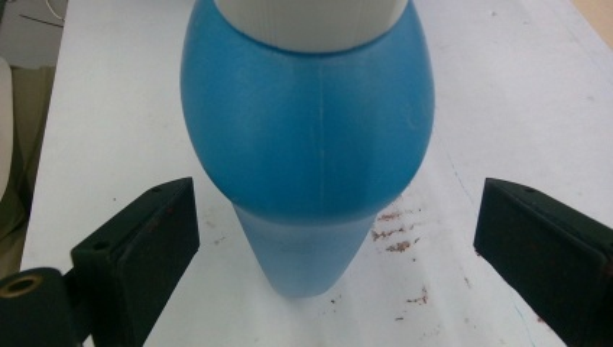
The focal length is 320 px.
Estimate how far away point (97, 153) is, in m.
0.230
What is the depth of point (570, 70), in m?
0.285
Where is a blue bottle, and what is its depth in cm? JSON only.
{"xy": [310, 122], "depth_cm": 4.9}
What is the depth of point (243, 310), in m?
0.188
